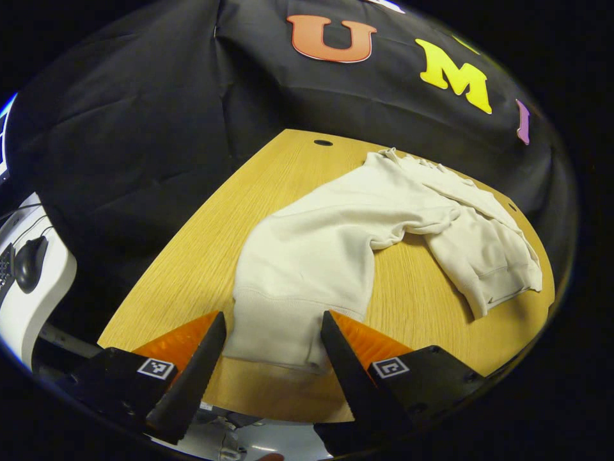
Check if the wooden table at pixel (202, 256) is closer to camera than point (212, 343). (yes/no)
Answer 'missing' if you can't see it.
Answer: no
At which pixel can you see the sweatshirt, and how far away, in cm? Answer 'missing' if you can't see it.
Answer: (355, 237), 19.7cm
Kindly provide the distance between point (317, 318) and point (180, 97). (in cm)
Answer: 71.4
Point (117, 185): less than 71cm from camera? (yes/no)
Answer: yes
